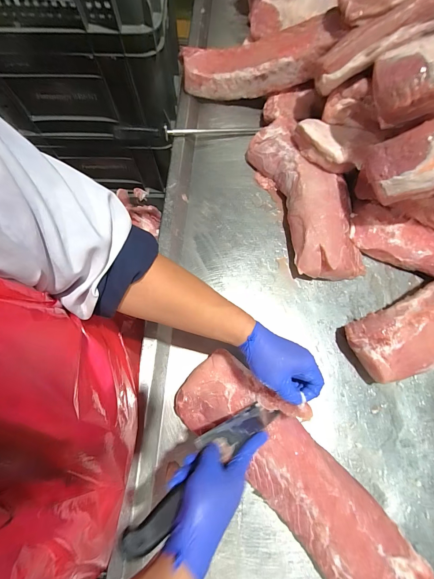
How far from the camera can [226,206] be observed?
646mm

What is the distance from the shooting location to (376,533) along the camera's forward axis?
387 mm

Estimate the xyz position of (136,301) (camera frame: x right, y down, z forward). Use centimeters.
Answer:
(-9.8, 1.6, 34.4)

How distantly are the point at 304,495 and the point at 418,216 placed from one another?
550 mm

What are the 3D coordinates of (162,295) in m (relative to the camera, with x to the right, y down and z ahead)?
(-0.068, 0.008, 0.346)

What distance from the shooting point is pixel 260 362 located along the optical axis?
36.8cm

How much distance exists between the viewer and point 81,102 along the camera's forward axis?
0.708 meters

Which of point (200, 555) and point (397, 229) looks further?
point (397, 229)

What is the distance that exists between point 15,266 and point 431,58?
624mm

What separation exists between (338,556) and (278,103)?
884 mm

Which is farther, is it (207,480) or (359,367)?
(359,367)

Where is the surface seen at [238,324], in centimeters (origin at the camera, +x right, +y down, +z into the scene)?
(2.8, 4.7, 36.7)

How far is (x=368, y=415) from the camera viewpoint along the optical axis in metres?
0.506

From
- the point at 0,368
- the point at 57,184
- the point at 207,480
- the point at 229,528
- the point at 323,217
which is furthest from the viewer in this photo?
the point at 323,217

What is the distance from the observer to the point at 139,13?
1.915ft

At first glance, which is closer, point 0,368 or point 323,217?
point 0,368

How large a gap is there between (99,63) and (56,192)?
0.542 metres

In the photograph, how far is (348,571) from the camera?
15.17 inches

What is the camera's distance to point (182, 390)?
1.528 feet

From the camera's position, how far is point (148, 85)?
0.664 meters

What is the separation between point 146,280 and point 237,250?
31.3cm

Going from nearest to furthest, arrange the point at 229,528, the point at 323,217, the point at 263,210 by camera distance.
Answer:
1. the point at 229,528
2. the point at 323,217
3. the point at 263,210

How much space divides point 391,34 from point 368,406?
667 mm
